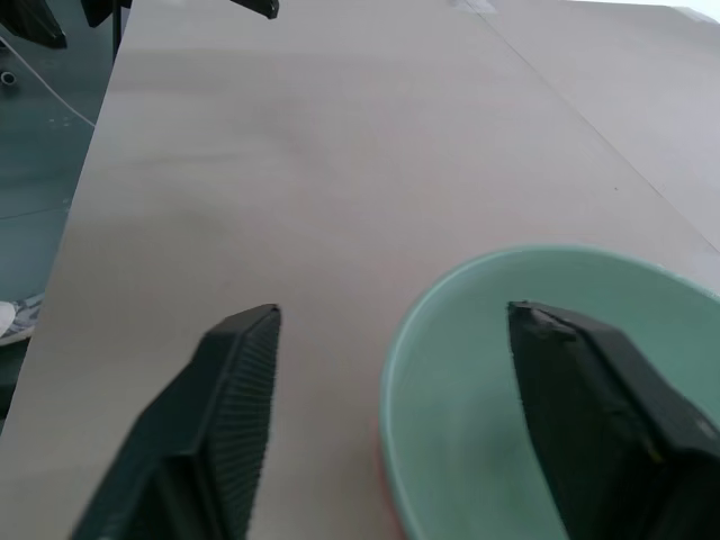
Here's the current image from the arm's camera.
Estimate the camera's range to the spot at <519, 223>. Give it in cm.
27.4cm from the camera.
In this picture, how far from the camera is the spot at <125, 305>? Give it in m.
It's about 0.201m away.
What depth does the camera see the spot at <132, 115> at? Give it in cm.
Depth: 29.9cm.
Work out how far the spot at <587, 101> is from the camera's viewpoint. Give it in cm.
Looks like 40.4cm.
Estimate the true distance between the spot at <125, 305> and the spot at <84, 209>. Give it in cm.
I'd say 7.3cm.
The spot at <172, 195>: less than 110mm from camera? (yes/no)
No
